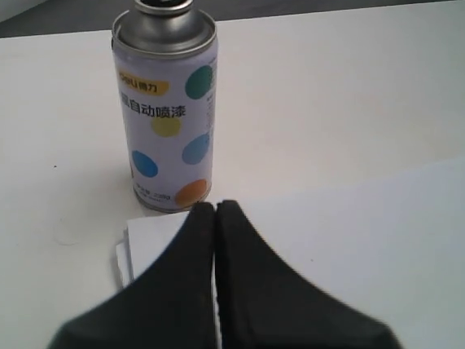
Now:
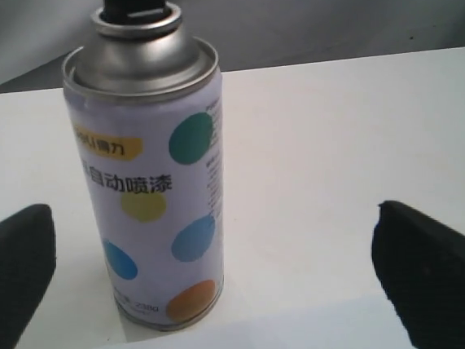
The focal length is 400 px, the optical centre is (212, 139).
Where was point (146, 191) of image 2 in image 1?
[168, 116]
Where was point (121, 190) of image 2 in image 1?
[152, 115]
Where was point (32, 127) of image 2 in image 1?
[46, 68]
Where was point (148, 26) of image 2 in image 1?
[174, 8]
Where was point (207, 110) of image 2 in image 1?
[209, 64]
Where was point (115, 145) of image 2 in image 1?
[151, 85]
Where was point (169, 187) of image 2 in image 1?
[184, 113]
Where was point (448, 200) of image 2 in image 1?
[376, 129]
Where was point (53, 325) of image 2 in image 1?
[93, 211]
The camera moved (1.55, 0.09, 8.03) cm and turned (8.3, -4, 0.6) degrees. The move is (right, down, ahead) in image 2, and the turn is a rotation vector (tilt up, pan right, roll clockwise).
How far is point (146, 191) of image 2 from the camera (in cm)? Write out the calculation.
Match in image 1: (168, 116)
Lens distortion: small
Without the rotation = (168, 116) rotated by (-8.3, 4, -0.6) degrees = (196, 174)
Parallax in x = 196 - 146 = 50 px
Pixels from centre = 196 - 212 = -16 px
Depth = (focal length * move right - pixels from centre * move ahead) / parallax = (400 * 1.55 - (-16) * 8.03) / 50 = (620 - (-128.48)) / 50 = 748.48 / 50 = 15.0 cm
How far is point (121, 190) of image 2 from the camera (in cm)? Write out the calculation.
Match in image 1: (152, 115)
Lens distortion: small
Without the rotation = (152, 115) rotated by (-8.3, 4, -0.6) degrees = (180, 174)
Parallax in x = 180 - 121 = 59 px
Pixels from centre = 180 - 212 = -32 px
Depth = (focal length * move right - pixels from centre * move ahead) / parallax = (400 * 1.55 - (-32) * 8.03) / 59 = (620 - (-256.96)) / 59 = 876.96 / 59 = 14.9 cm
